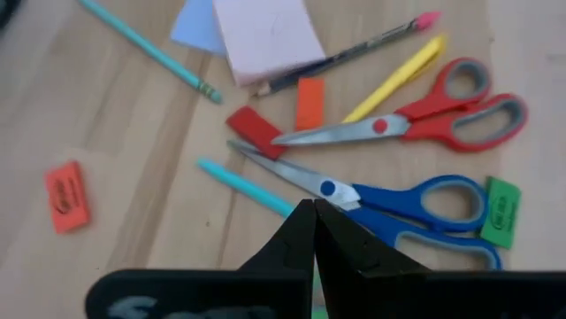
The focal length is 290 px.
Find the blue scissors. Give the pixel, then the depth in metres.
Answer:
(399, 199), 0.191 metres

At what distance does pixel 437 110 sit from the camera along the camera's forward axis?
0.212 metres

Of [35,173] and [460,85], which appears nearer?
[35,173]

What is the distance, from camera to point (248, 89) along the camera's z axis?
230mm

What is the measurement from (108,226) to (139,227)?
0.070ft

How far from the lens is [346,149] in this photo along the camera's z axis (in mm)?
213

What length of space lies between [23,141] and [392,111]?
0.282 meters

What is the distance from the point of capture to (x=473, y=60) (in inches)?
9.00

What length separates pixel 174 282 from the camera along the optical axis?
0.114 feet

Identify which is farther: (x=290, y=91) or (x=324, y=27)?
(x=324, y=27)

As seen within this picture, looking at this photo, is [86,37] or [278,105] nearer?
[278,105]

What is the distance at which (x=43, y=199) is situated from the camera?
19.8 centimetres

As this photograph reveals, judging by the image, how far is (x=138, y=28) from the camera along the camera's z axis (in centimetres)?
25.0

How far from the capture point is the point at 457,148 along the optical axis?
8.25 inches

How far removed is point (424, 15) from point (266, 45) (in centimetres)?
14.3

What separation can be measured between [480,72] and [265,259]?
0.248 m

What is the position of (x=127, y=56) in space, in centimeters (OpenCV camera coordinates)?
(-13.2, -8.8, 24.0)

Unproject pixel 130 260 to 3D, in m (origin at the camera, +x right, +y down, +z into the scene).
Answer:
(-0.101, 0.065, 0.186)
